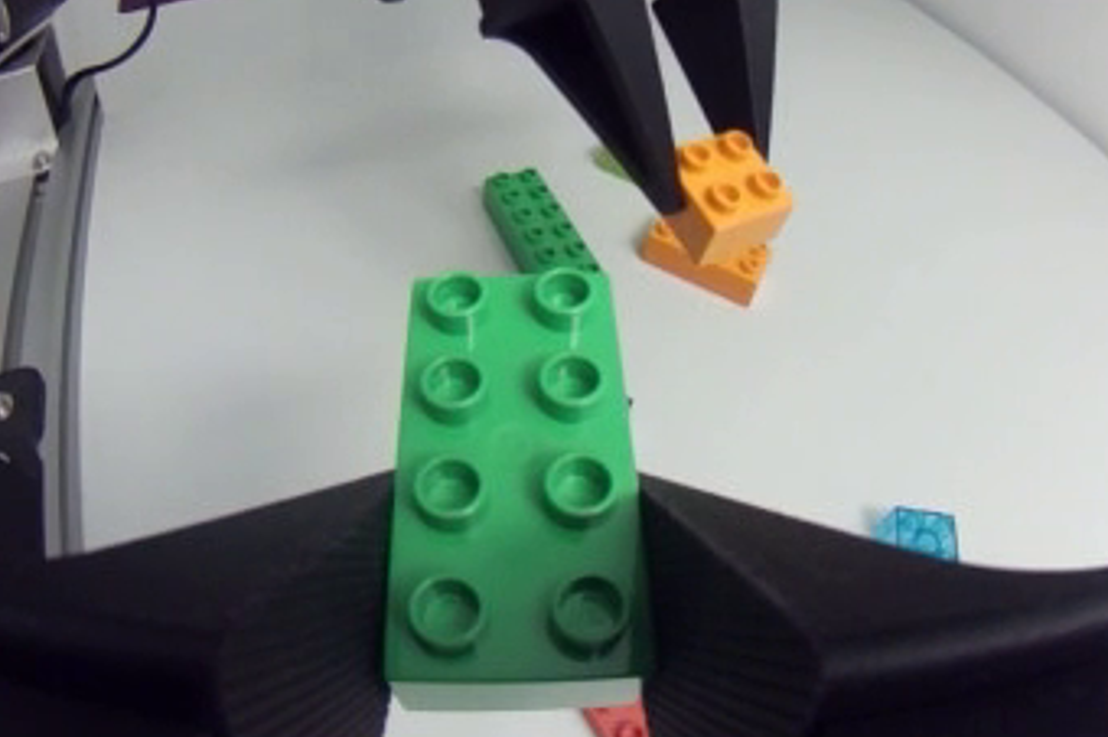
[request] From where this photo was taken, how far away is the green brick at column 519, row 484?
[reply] The green brick at column 519, row 484 sits about 9.8 cm away.
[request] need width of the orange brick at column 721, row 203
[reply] Approximately 3.2 cm.
